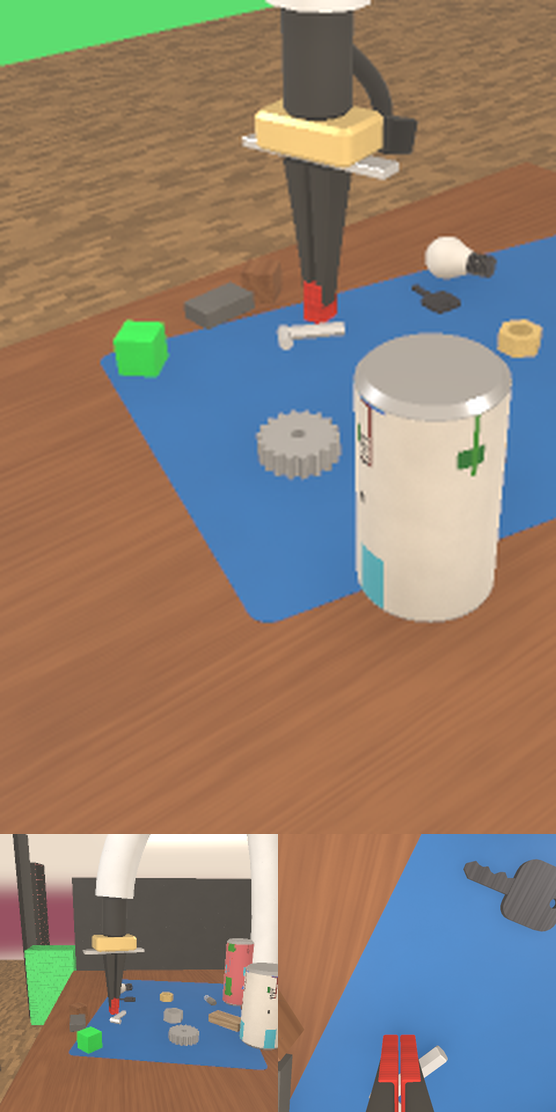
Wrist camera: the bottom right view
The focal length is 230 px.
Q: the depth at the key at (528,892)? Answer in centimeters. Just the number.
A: 9.8
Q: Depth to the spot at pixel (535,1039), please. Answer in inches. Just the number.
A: 4.8
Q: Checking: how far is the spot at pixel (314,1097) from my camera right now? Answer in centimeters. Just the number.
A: 12.6
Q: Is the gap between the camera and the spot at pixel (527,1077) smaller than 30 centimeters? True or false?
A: True
